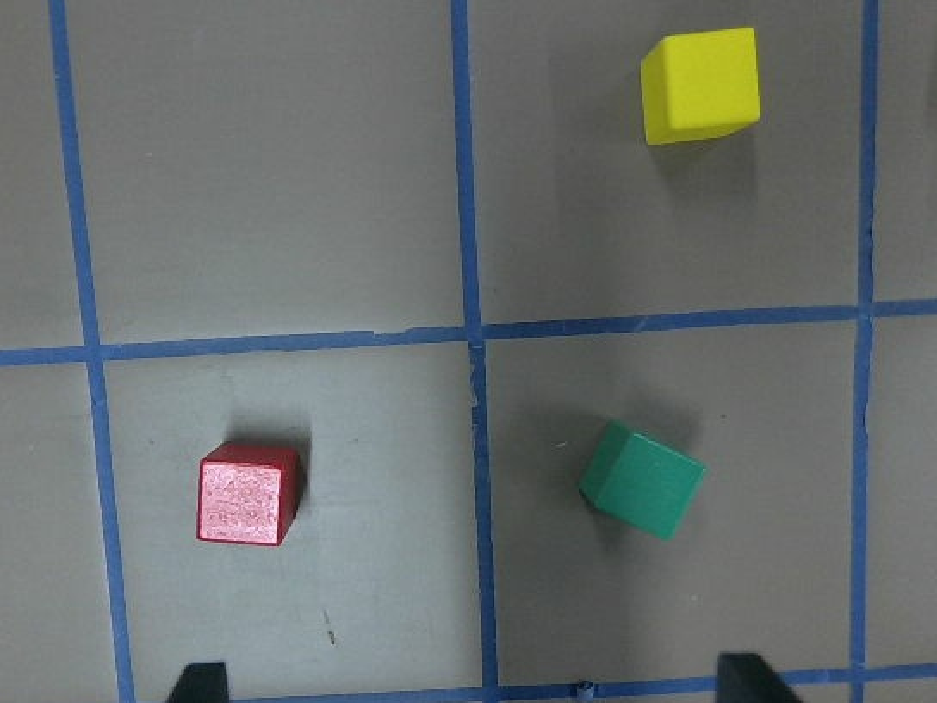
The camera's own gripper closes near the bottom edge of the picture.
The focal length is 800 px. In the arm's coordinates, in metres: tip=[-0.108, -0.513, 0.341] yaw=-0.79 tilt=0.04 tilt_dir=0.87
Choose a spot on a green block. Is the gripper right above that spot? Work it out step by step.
Green block: at (638, 481)
Where the gripper would land: (430, 436)
Error right in the picture: about 0.119 m
Error up in the picture: about -0.022 m
Picture right, in the arm's axes = (cos(yaw), sin(yaw)) = (cos(-0.79), sin(-0.79)) = (0.704, -0.710)
Picture up, in the arm's axes = (-sin(yaw), cos(yaw)) = (0.710, 0.704)
Move = error right * picture right + error up * picture up = 0.119 * (0.704, -0.710) + (-0.022) * (0.710, 0.704) = (0.068, -0.100) m
Target = tip + move = (-0.108, -0.513) + (0.068, -0.100) = (-0.040, -0.613) m
Distance to move = sqrt(0.068^2 + (-0.100)^2) = 0.121 m
Lined up (within 0.02 m)? 0.121 >= 0.02, so no
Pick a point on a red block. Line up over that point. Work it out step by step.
Red block: at (248, 498)
Where the gripper would land: (430, 436)
Error right in the picture: about -0.108 m
Error up in the picture: about -0.027 m
Picture right, in the arm's axes = (cos(yaw), sin(yaw)) = (cos(-0.79), sin(-0.79)) = (0.704, -0.710)
Picture up, in the arm's axes = (-sin(yaw), cos(yaw)) = (0.710, 0.704)
Move = error right * picture right + error up * picture up = -0.108 * (0.704, -0.710) + (-0.027) * (0.710, 0.704) = (-0.095, 0.058) m
Target = tip + move = (-0.108, -0.513) + (-0.095, 0.058) = (-0.203, -0.455) m
Distance to move = sqrt((-0.095)^2 + 0.058^2) = 0.111 m
Lined up before the move (within 0.02 m)? 0.111 >= 0.02, so no
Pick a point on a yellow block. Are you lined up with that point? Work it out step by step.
Yellow block: at (700, 76)
Where the gripper would land: (430, 436)
Error right in the picture: about 0.150 m
Error up in the picture: about 0.203 m
Picture right, in the arm's axes = (cos(yaw), sin(yaw)) = (cos(-0.79), sin(-0.79)) = (0.704, -0.710)
Picture up, in the arm's axes = (-sin(yaw), cos(yaw)) = (0.710, 0.704)
Move = error right * picture right + error up * picture up = 0.150 * (0.704, -0.710) + 0.203 * (0.710, 0.704) = (0.250, 0.036) m
Target = tip + move = (-0.108, -0.513) + (0.250, 0.036) = (0.142, -0.477) m
Distance to move = sqrt(0.250^2 + 0.036^2) = 0.253 m
Lined up (within 0.02 m)? 0.253 >= 0.02, so no
